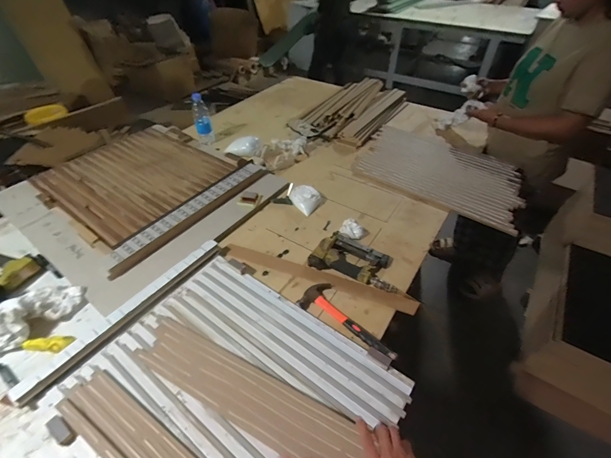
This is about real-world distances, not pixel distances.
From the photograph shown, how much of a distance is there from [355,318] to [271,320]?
0.683 feet

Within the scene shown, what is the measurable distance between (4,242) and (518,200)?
164.3 cm

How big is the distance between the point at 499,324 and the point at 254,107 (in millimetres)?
1676

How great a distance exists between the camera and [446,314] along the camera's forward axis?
1.612 m

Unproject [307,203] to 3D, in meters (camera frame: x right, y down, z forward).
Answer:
(0.009, -0.087, 1.037)

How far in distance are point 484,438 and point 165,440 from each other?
1.340 metres

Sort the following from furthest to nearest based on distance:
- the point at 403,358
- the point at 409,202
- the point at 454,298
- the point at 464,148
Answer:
1. the point at 454,298
2. the point at 403,358
3. the point at 464,148
4. the point at 409,202

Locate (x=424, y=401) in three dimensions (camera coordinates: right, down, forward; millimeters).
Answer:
(541, 782, 1407)

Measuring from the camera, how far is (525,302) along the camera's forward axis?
1.577 metres

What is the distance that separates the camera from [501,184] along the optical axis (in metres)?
1.124

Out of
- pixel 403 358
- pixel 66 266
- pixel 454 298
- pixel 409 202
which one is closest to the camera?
pixel 66 266

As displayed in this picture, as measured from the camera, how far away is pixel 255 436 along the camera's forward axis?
0.560 meters

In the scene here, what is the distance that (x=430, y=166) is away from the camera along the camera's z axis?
1.215 metres

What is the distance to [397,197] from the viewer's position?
3.600ft

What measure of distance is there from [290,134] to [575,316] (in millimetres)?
1576

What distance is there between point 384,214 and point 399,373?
52.2cm

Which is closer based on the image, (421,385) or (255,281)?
(255,281)

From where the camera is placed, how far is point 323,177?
1.199 m

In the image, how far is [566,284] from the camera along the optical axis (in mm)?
1493

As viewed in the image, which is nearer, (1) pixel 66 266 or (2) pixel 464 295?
(1) pixel 66 266

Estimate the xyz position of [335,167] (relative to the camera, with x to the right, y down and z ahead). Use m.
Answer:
(0.121, -0.246, 1.245)

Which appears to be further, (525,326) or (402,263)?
(525,326)

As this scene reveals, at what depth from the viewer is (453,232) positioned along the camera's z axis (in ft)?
6.019
